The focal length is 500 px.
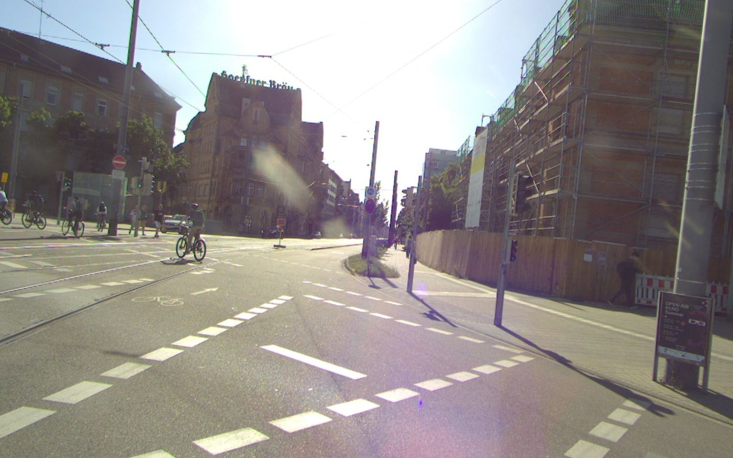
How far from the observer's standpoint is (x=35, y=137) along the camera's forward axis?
56.1 meters

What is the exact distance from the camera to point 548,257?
1781cm

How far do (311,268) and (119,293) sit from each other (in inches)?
453

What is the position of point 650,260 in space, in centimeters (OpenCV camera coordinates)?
(983, 107, 1689)

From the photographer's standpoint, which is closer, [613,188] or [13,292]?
[13,292]

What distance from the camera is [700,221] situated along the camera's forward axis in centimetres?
674

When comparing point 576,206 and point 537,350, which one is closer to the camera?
point 537,350

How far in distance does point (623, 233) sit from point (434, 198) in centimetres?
4492

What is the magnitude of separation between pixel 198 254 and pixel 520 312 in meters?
10.6

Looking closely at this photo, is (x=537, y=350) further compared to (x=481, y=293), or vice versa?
(x=481, y=293)

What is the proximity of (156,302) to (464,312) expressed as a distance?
681 cm

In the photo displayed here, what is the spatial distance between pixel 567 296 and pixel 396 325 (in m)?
9.97

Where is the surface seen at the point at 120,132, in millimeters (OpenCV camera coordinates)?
(-26834, -10096, 57054)

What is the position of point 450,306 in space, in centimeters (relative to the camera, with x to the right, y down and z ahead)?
(217, 193, 1283)

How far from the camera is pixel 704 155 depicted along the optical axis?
6756 millimetres

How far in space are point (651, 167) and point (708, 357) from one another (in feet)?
54.5

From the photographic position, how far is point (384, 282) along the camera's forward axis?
17.9 m

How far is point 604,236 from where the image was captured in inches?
819

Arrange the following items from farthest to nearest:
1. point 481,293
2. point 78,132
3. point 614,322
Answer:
1. point 78,132
2. point 481,293
3. point 614,322

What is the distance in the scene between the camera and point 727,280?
54.8 feet

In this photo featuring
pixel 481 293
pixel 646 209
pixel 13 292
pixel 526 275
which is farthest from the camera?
pixel 646 209

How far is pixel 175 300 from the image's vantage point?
8.78m

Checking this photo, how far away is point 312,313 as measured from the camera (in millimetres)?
9470
